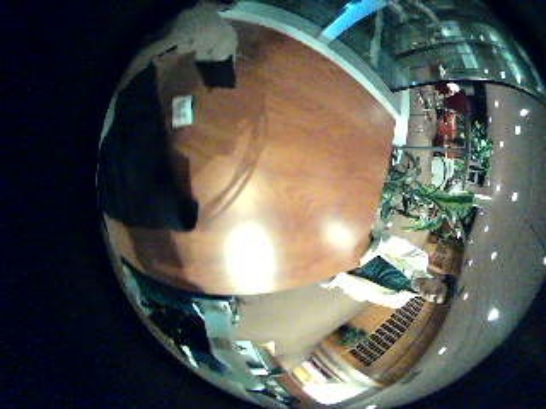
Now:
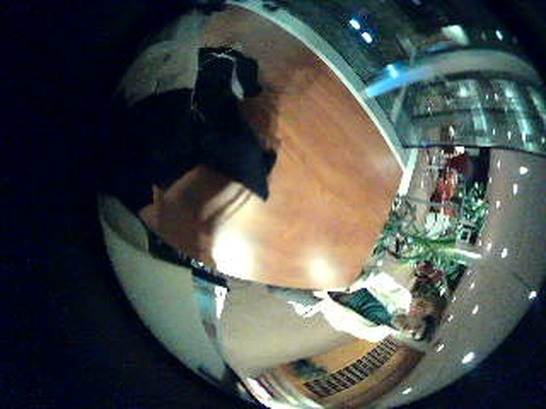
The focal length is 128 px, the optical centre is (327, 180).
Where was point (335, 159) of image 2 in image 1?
[275, 127]
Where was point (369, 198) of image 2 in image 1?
[351, 166]
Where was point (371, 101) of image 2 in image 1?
[336, 45]
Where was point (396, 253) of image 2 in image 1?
[405, 210]
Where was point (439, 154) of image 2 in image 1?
[433, 94]
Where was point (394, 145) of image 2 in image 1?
[382, 92]
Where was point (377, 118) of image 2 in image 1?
[353, 65]
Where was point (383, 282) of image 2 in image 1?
[395, 245]
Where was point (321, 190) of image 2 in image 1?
[268, 178]
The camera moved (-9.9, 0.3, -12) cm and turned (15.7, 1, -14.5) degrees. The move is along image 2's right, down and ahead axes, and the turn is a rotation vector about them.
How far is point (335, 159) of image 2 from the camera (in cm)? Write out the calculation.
Same point in image 1: (275, 127)
Lens distortion: small
With the camera's turn undone = (275, 127) rotated by (-15.7, -1, 14.5) degrees = (286, 154)
Parallax in x = 286 - 335 = -49 px
Pixels from centre = 286 - 327 = -41 px
Depth = (focal length * move right - pixels from centre * move ahead) / parallax = (128 * (-9.9) - (-41) * (-12)) / (-49) = (-1267.2 - 492) / (-49) = -1759.2 / (-49) = 35.9 cm
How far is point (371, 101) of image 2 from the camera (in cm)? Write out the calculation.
Same point in image 1: (336, 45)
Lens distortion: too large to triangulate
Depth: about 77.4 cm
